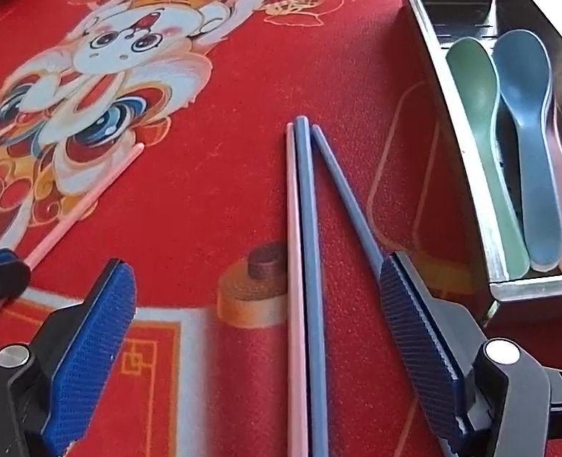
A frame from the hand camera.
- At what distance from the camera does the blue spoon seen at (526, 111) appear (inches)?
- 7.8 in
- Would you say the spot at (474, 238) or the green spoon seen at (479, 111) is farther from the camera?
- The green spoon seen at (479, 111)
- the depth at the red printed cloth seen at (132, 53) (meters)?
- 0.331 m
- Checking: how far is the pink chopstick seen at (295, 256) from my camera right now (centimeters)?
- 19.2 cm
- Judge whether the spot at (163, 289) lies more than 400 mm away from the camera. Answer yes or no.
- No
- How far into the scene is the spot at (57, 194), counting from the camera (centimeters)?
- 24.3 cm
